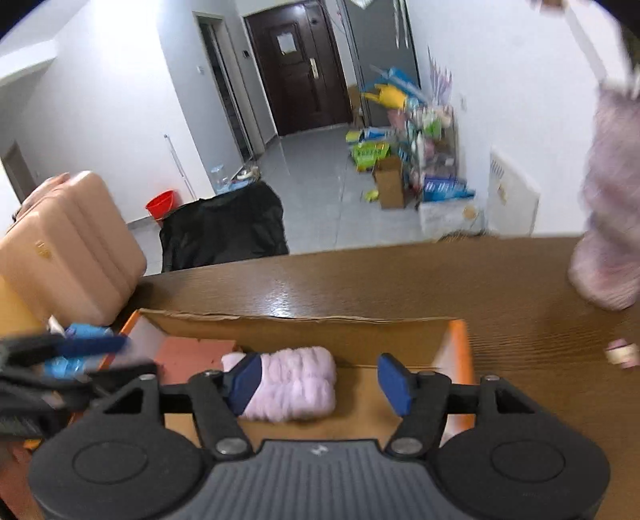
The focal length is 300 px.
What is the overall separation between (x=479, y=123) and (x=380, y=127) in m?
1.526

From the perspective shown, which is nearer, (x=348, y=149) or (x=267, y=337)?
(x=267, y=337)

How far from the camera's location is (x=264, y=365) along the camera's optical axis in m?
0.243

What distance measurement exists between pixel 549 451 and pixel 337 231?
1.858m

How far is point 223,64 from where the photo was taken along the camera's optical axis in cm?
266.0

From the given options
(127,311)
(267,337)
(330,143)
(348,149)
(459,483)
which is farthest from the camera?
(330,143)

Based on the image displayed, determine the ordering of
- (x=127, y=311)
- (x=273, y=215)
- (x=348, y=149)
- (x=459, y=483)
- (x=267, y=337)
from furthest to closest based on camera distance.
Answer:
(x=348, y=149)
(x=273, y=215)
(x=127, y=311)
(x=267, y=337)
(x=459, y=483)

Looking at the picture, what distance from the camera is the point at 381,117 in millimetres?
2335

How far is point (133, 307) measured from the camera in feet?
1.401

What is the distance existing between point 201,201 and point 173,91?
5.720 ft

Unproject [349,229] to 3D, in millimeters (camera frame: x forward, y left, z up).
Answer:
(1857, -173, 374)

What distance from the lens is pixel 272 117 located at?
12.936 ft

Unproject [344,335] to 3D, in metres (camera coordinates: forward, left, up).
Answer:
(0.235, -0.018, -0.037)

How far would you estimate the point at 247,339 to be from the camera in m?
0.268

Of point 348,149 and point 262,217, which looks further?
point 348,149

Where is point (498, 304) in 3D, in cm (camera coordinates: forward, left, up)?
(28.0, -19.0, -1.8)

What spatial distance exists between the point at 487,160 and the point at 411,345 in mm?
1224

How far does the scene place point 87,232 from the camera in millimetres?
324

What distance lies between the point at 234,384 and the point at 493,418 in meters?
0.080

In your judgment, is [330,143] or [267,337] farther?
[330,143]

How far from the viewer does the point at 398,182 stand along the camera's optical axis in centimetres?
174.4

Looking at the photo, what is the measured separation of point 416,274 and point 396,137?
218.6 centimetres

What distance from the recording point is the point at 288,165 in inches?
119.23
